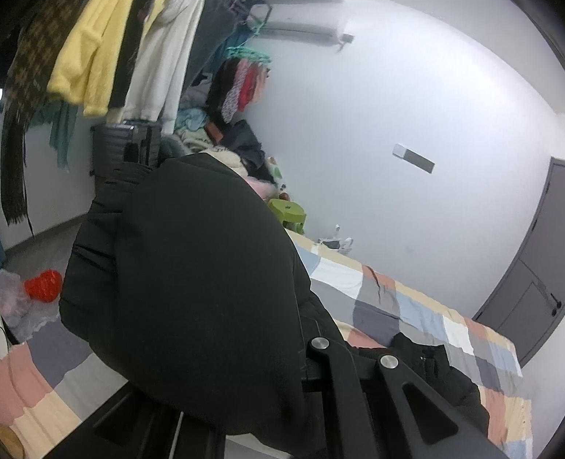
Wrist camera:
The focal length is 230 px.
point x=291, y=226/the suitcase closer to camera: The suitcase
